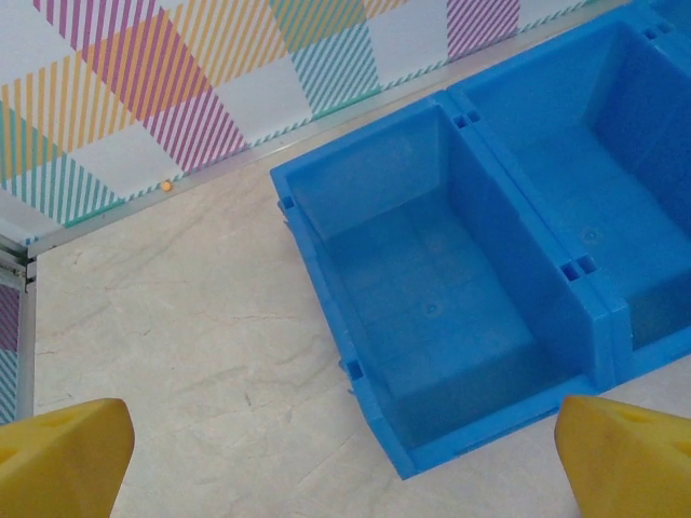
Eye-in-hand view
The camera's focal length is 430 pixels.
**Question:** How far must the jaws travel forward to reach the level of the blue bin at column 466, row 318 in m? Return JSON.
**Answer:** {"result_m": 0.23}

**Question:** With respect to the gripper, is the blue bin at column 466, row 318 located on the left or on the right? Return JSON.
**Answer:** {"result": "right"}

